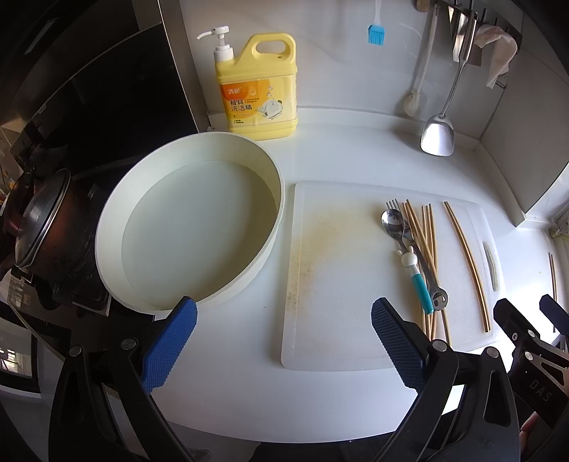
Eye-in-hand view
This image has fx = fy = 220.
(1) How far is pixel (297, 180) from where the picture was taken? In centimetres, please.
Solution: 35.2
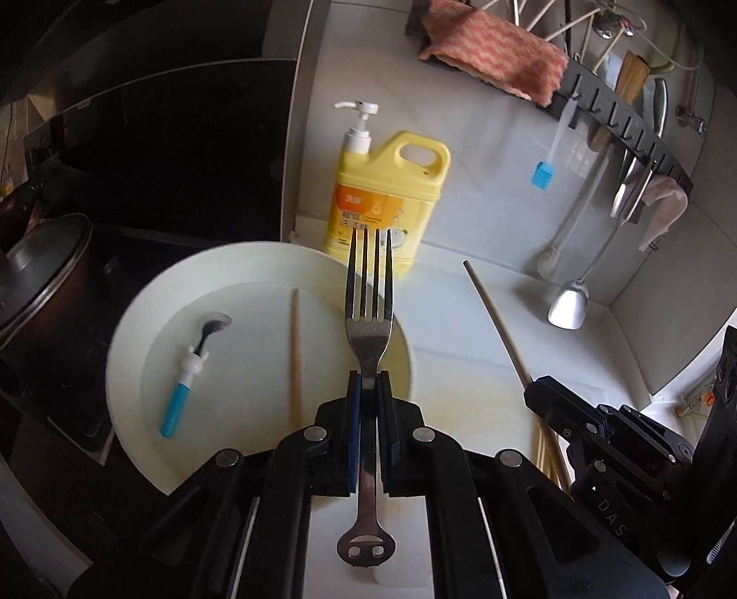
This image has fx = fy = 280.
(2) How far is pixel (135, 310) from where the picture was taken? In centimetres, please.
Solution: 21.2
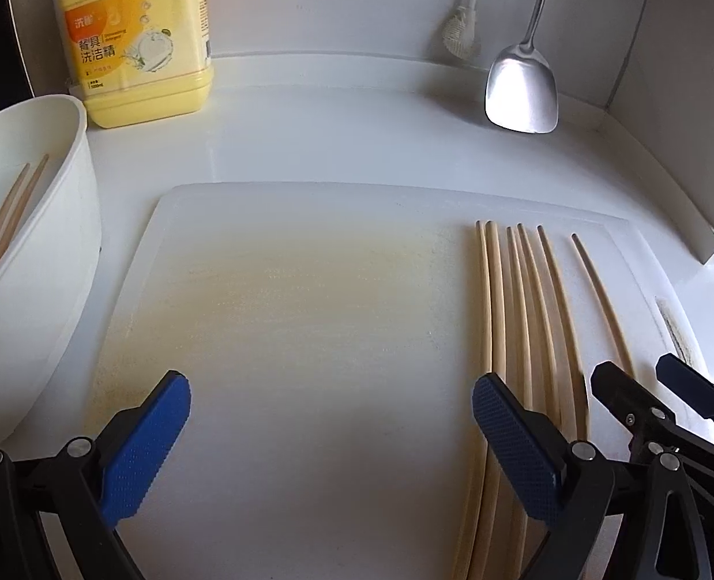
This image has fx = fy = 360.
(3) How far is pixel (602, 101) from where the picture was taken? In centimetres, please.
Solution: 38.0
